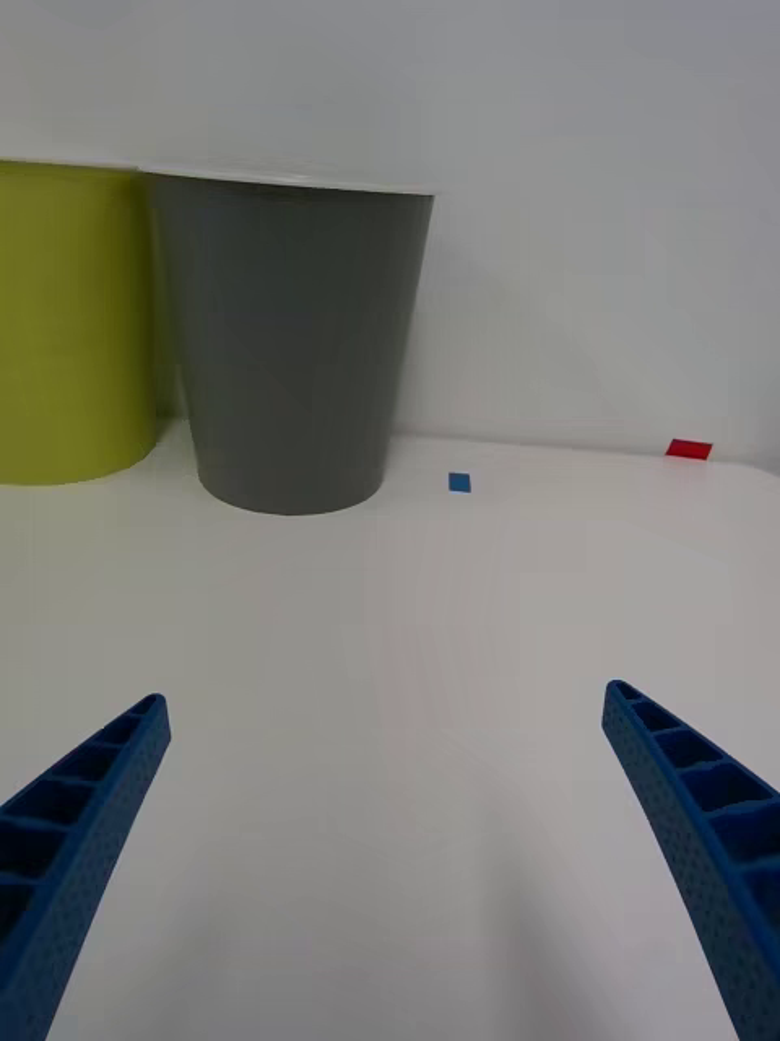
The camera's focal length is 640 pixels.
how big is the gray bin lengthwise
In mm, please.
226 millimetres
I'm curious how wide the gray bin is. In mm, please.
161 millimetres
From where this photo was taken, how far away is the gray bin? In mm, please.
420 millimetres
